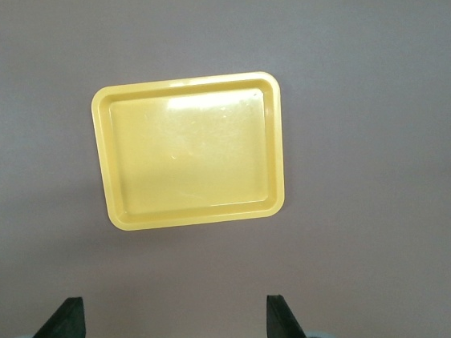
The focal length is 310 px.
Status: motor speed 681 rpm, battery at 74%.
> Is the yellow tray @ (190, 147) beyond where the jaws end up after a 90 cm advance along their pointing direction? Reply YES or NO.
NO
> left/right + up/down from the tool axis to the yellow tray @ (190, 147)
Measure in cm. Use a full sentence.
To aim the arm at the yellow tray @ (190, 147), jog it 0.5 cm to the right and 8.7 cm up.
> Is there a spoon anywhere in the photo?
No, there is no spoon in the photo.
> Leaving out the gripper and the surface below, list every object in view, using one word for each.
Tray
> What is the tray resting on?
The tray is resting on a plain grey surface.
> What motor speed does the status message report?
The reported motor speed is 681 rpm.
